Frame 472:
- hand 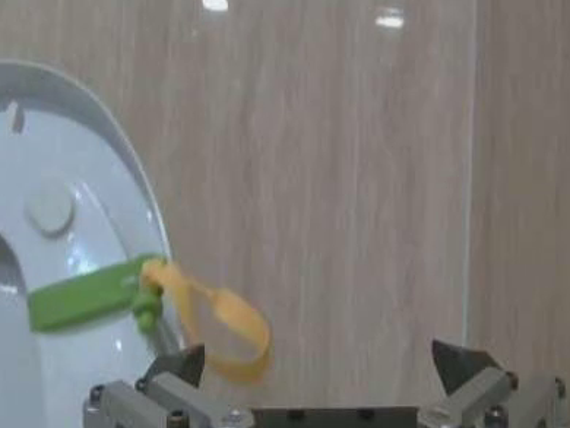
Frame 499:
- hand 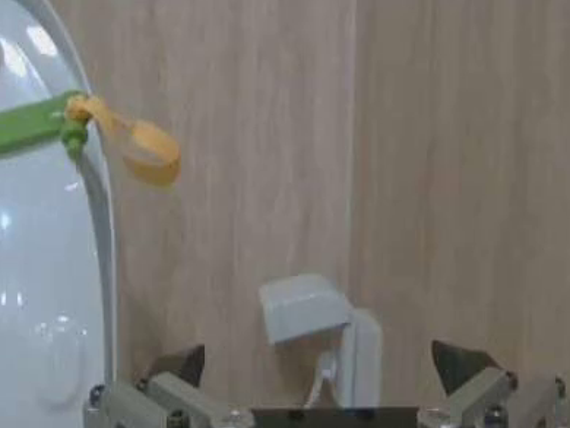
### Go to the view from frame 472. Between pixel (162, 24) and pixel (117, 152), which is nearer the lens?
Pixel (117, 152)

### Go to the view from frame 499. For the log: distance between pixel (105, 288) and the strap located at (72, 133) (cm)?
10.0 cm

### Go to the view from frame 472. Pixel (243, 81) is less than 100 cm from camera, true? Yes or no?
Yes

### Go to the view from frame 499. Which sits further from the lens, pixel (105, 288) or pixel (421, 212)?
Pixel (421, 212)

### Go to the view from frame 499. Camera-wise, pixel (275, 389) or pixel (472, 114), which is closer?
Pixel (472, 114)

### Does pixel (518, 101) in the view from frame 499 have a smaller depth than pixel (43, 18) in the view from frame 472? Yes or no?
Yes

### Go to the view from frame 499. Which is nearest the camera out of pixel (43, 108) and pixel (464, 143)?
Pixel (43, 108)

